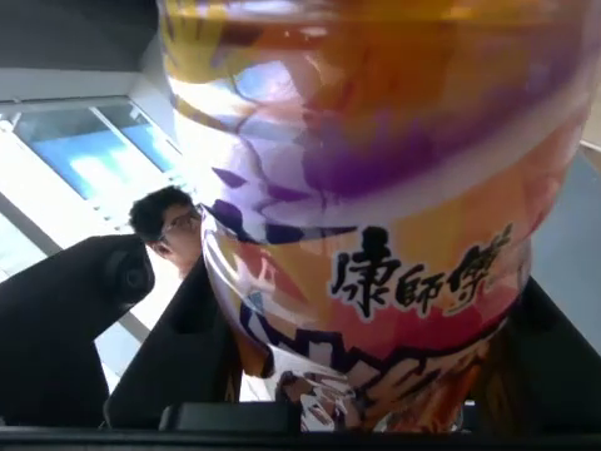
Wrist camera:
Work out how far the spot at pixel 222,360 is from the camera's viewpoint. Report lengths in centimetres.
7.7 centimetres.

What distance is there between the spot at pixel 165,377 and the spot at pixel 222,360, in centimetres?
Somewhere around 1.0 centimetres.

How far back from the lens is the spot at pixel 202,352, in centimetres?
Roughly 7.7 centimetres from the viewpoint.

What is the depth value of the spot at pixel 165,377, in centimetres?
Approximately 7.2 centimetres.

What distance is the spot at pixel 564,383 from the camera at, in centimetres?
Depth: 6.8 centimetres.

